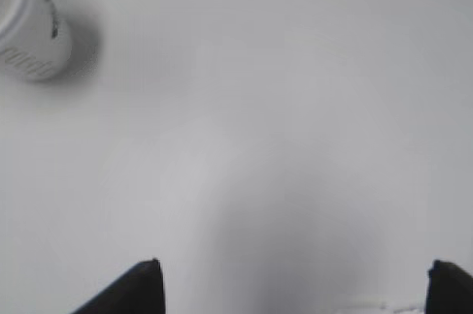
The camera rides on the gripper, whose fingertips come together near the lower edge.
Projected onto the approach axis, the distance from the fingertips to the white cup near (13, 15) comes to 16.3 cm.
The lateral offset of the white cup near (13, 15) from the gripper fingertips is 14.7 cm left.
